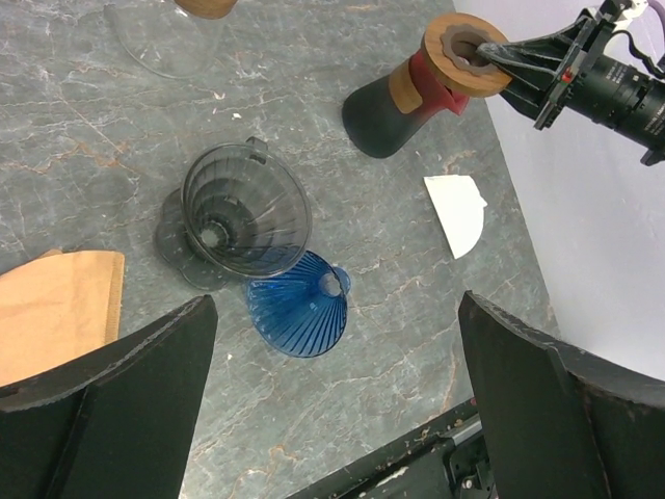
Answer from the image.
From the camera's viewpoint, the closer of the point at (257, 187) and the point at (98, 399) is the point at (98, 399).
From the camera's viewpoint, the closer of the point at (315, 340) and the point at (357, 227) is the point at (315, 340).
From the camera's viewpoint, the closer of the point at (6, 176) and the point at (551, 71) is the point at (6, 176).
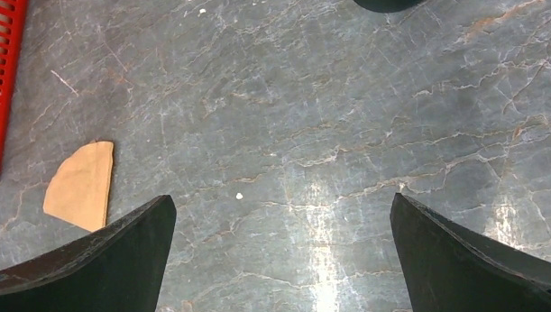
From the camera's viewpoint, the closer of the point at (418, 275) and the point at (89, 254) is the point at (89, 254).
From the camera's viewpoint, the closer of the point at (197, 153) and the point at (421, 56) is the point at (421, 56).
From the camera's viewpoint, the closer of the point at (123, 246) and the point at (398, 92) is the point at (123, 246).
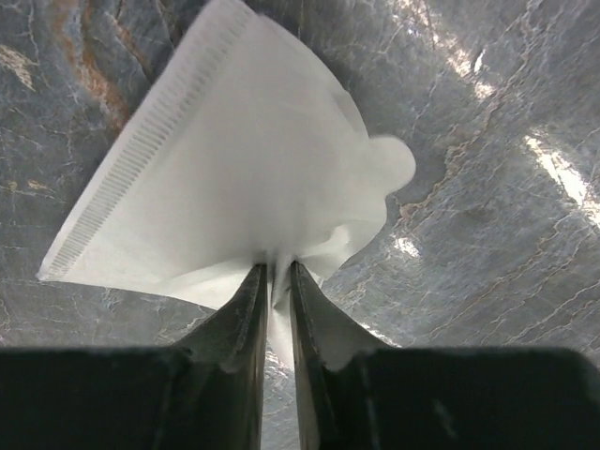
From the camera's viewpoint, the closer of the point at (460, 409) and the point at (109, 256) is the point at (460, 409).
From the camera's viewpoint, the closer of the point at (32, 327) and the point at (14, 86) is the point at (14, 86).
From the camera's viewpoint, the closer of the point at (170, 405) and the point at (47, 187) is the point at (170, 405).
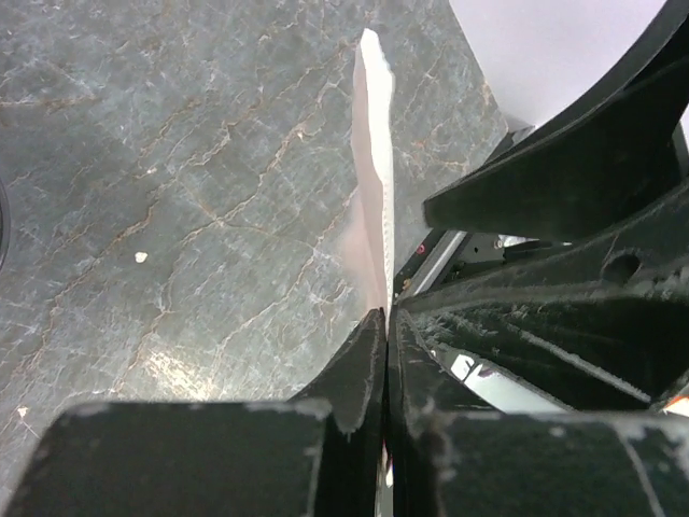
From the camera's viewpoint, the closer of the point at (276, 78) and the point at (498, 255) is the point at (276, 78).
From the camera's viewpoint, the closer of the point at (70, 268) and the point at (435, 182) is the point at (70, 268).
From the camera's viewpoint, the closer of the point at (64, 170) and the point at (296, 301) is the point at (64, 170).
